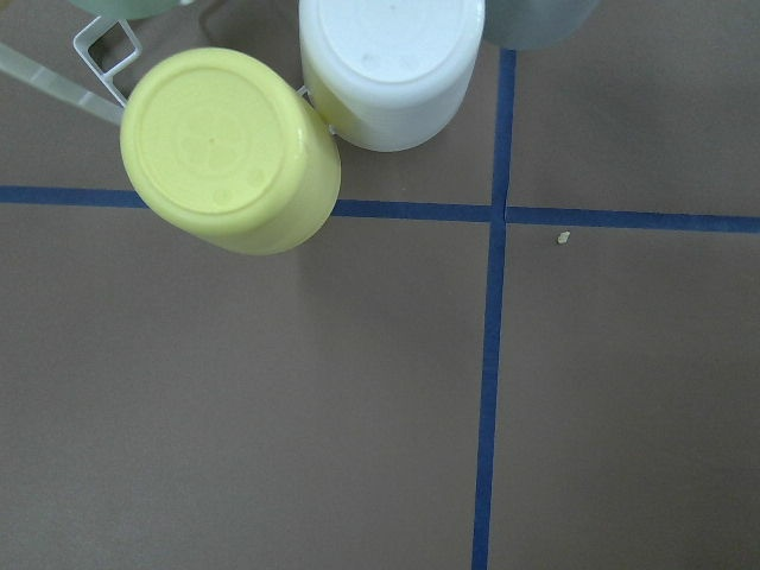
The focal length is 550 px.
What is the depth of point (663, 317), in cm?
33.5
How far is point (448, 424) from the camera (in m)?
0.337
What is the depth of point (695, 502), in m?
0.344
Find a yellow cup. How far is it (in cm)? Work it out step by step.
Position in the image: (230, 157)
Opposite edges: (165, 218), (293, 90)
Apparent size = sqrt((293 - 165)**2 + (218 - 90)**2) = 181 px
Actual size ~ 5.6 cm
Depth = focal length * actual size / apparent size = 550 * 5.6 / 181 = 17.0 cm
